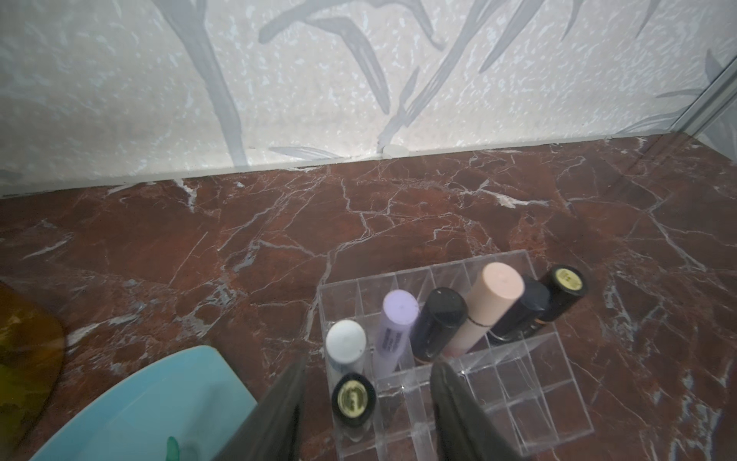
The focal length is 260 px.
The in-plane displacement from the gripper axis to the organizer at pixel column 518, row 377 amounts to 11 cm right and 9 cm down.
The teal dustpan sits 16 cm from the gripper's fingertips.
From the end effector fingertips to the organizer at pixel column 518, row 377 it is 16 cm.
